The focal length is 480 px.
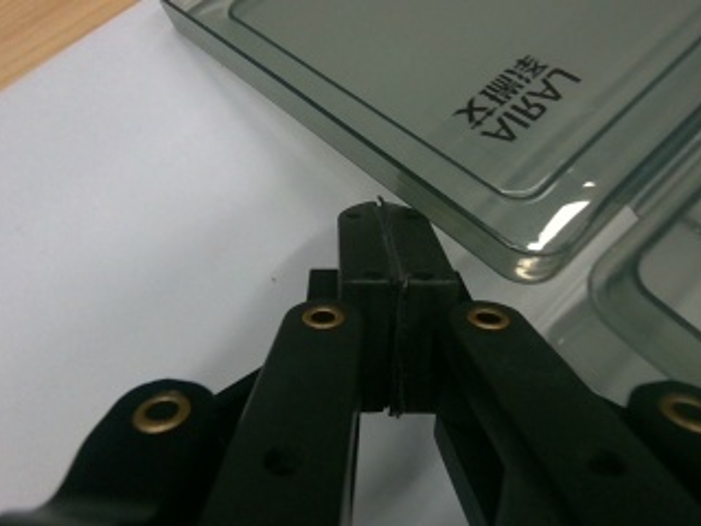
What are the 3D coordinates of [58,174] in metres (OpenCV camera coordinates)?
(-0.080, -0.024, 0.129)

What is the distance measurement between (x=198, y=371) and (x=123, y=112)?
8.0cm

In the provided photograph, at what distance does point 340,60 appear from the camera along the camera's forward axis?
0.128 metres

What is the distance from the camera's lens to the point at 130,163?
5.07 inches

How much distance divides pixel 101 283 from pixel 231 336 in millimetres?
36

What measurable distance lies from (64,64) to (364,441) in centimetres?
14.1

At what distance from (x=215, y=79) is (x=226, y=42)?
0.011 meters

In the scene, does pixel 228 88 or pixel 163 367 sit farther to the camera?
pixel 228 88

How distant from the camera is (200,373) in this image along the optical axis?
0.347 ft

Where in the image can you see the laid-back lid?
(496, 99)

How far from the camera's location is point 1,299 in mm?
115

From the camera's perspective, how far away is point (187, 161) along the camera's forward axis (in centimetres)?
12.8

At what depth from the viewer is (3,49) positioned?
174 mm

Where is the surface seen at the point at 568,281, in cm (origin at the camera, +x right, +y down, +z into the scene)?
(4.4, 0.4, 9.7)

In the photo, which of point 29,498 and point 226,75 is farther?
point 226,75

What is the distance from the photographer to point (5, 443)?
10.2 centimetres

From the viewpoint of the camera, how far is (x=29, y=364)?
0.109 m
